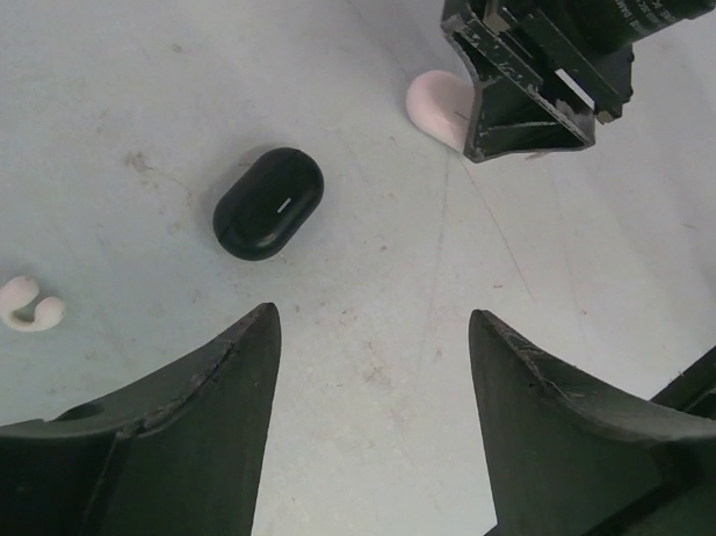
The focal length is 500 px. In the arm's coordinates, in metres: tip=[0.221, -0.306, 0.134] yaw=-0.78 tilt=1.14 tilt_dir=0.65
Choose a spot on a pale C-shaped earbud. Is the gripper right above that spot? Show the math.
Pale C-shaped earbud: pixel (17, 295)
Where the gripper would land: (304, 348)
Error right in the picture: about -0.132 m
Error up in the picture: about 0.021 m
Picture right, in the arm's axes = (cos(yaw), sin(yaw)) = (cos(-0.78), sin(-0.78)) = (0.711, -0.703)
Picture up, in the arm's axes = (-sin(yaw), cos(yaw)) = (0.703, 0.711)
Move = error right * picture right + error up * picture up = -0.132 * (0.711, -0.703) + 0.021 * (0.703, 0.711) = (-0.079, 0.108) m
Target = tip + move = (0.221, -0.306) + (-0.079, 0.108) = (0.142, -0.198) m
Length of the move = sqrt((-0.079)^2 + 0.108^2) = 0.134 m
Lined up (within 0.02 m)? 0.134 >= 0.02, so no
